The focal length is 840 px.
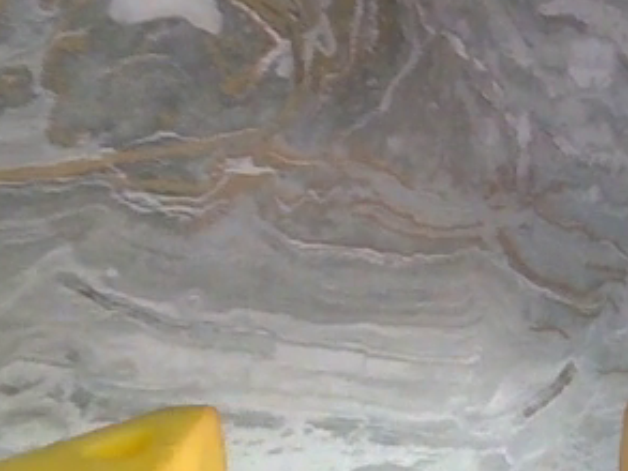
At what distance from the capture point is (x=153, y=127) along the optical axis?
0.503 feet

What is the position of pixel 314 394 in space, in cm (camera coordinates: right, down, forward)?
(0.0, 3.3, 18.0)

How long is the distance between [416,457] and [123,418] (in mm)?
75

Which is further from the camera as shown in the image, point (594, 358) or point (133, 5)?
point (594, 358)

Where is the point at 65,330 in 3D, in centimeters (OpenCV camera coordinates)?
(-4.1, 1.5, 14.8)

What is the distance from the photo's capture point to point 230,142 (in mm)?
163

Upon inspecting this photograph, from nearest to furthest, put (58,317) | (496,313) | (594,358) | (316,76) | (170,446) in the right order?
(170,446) < (58,317) < (316,76) < (496,313) < (594,358)

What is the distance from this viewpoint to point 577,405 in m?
0.238

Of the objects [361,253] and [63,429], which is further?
[361,253]

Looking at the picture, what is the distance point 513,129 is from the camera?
21.3cm

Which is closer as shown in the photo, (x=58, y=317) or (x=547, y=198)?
(x=58, y=317)

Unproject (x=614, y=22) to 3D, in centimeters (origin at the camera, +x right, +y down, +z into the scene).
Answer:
(8.9, -6.3, 23.7)

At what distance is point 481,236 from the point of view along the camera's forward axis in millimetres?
208

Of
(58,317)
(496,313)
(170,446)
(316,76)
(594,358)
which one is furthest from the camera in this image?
(594,358)

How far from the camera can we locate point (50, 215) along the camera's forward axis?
144 millimetres

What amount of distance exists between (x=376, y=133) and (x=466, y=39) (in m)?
0.037

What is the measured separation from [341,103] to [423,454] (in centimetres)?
8.5

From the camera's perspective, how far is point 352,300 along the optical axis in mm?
185

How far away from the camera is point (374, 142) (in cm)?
18.4

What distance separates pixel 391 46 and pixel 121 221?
7.2 cm

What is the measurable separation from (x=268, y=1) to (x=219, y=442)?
97 millimetres

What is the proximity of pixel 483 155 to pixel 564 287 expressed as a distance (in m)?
0.050

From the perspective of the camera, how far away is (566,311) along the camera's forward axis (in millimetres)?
232
